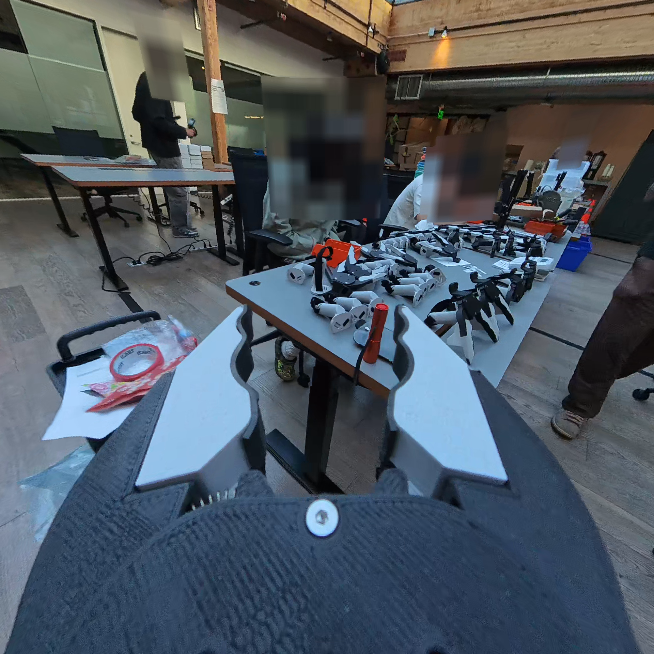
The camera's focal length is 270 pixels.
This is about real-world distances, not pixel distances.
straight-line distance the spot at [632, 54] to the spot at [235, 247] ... 6.97 m
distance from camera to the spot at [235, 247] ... 3.33 m
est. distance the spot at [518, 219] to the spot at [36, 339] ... 3.38 m
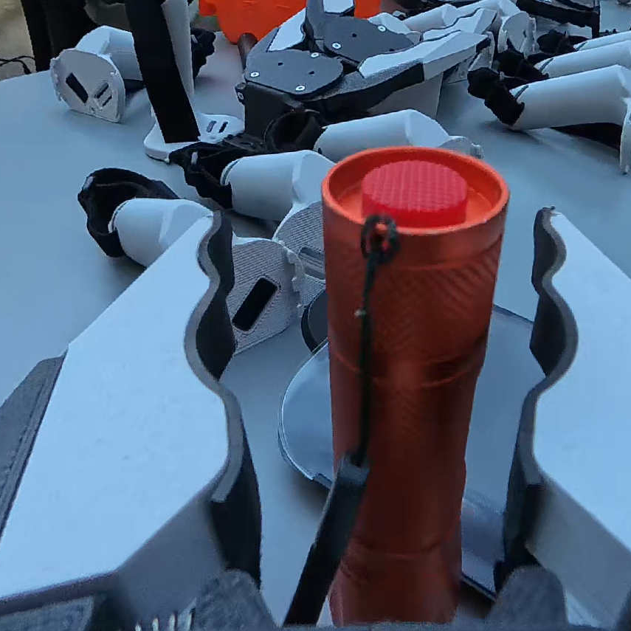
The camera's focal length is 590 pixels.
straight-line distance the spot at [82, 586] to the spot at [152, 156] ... 0.37 m
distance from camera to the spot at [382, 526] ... 0.12 m
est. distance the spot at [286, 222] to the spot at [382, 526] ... 0.15 m
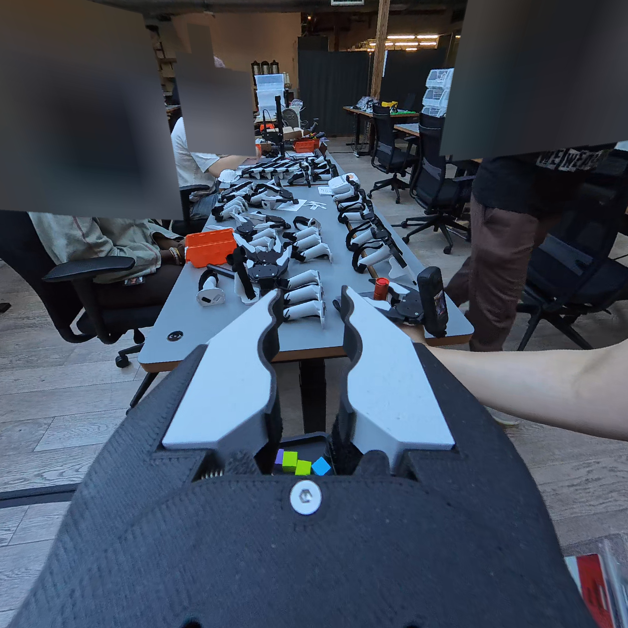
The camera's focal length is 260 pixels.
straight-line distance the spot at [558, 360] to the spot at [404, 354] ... 0.37 m
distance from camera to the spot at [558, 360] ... 0.33 m
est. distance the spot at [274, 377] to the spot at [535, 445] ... 1.52 m
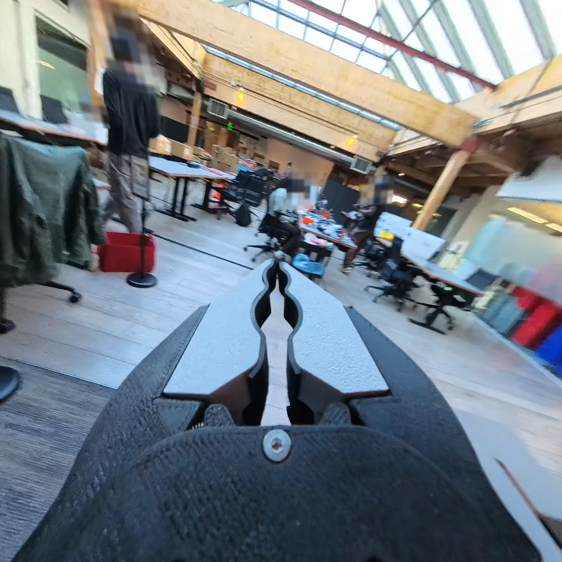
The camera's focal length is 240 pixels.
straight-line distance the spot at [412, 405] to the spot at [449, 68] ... 6.50 m
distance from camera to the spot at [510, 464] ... 0.68 m
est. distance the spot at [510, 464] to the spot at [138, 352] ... 1.74 m
